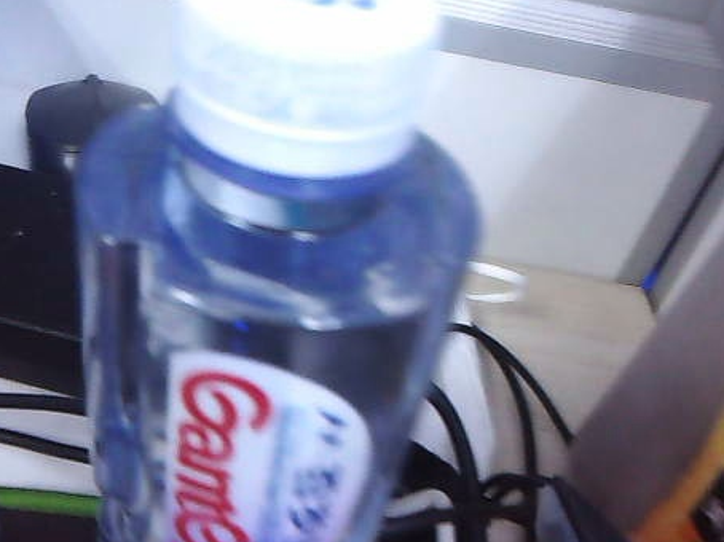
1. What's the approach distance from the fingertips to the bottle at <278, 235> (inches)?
Still 0.4 in.
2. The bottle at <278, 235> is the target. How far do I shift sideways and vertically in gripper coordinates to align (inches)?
It's 0.1 in right and 1.2 in up in the gripper's frame.
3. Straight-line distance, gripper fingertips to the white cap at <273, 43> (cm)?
approx 5.7 cm
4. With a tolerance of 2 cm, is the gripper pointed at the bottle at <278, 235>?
nope
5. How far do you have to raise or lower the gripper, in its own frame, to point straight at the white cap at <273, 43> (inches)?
Move 2.2 in up.
